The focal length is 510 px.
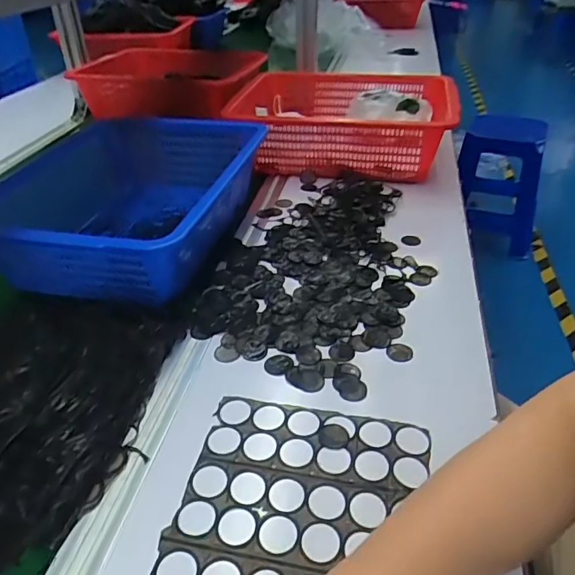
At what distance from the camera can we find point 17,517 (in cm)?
41.3

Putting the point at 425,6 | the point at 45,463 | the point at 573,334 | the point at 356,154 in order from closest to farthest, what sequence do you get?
1. the point at 45,463
2. the point at 356,154
3. the point at 573,334
4. the point at 425,6

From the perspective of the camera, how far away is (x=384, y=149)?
2.773ft

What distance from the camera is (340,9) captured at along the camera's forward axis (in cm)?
180.5

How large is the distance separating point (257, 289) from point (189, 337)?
11.3cm

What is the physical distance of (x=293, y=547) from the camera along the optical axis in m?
0.39

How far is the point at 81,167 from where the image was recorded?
87.1 cm

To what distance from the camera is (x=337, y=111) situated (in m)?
1.09

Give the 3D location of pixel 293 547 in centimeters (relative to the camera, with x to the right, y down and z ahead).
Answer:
(0.4, 19.6, 38.5)

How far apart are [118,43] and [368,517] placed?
1.48m

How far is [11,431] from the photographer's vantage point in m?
0.46

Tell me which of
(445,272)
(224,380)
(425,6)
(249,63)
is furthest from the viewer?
(425,6)

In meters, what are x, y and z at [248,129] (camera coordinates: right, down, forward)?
(-0.062, -0.249, 0.805)

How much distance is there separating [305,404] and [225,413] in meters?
0.08

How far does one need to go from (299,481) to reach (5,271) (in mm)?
430

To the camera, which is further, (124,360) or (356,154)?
(356,154)

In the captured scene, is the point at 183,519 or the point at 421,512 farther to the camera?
the point at 183,519

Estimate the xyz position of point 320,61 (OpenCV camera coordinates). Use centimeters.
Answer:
(11.2, -77.7, 176.5)

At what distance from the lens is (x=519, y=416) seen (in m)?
0.34

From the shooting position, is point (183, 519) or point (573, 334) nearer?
point (183, 519)

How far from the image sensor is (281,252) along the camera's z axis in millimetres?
710

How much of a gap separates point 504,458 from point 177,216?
24.00 inches

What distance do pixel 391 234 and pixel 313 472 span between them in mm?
412
